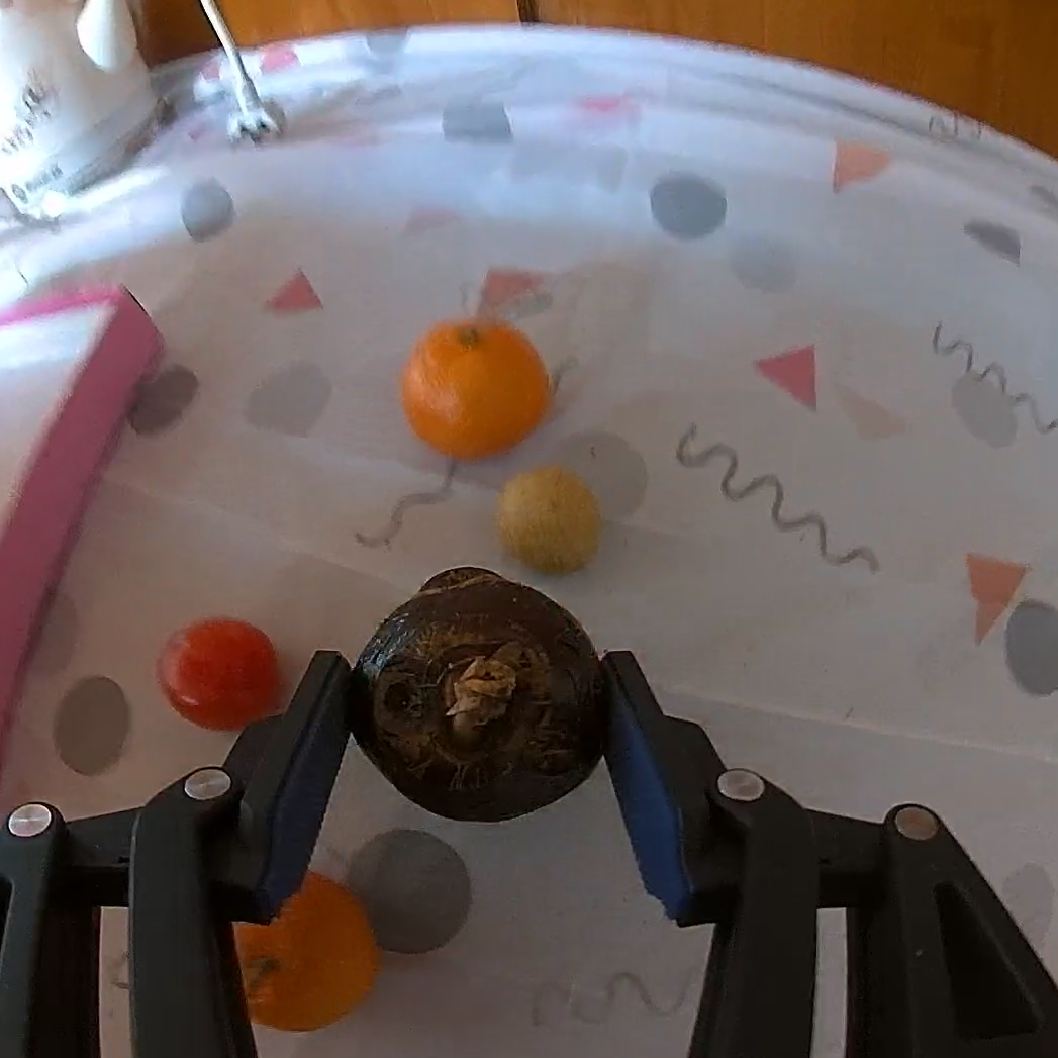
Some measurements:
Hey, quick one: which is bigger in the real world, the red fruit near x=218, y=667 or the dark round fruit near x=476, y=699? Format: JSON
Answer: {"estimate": "dark round fruit"}
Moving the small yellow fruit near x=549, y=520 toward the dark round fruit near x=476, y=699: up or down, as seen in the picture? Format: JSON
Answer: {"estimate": "down"}
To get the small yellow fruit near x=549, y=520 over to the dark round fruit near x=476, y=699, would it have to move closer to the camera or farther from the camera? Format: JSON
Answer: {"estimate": "closer"}
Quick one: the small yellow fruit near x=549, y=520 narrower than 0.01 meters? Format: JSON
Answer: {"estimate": false}
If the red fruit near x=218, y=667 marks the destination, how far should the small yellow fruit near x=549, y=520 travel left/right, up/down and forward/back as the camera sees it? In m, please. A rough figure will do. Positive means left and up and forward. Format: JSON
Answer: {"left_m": 0.08, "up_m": -0.04, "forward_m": -0.01}
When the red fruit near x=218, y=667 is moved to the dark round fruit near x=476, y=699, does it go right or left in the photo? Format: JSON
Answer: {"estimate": "right"}
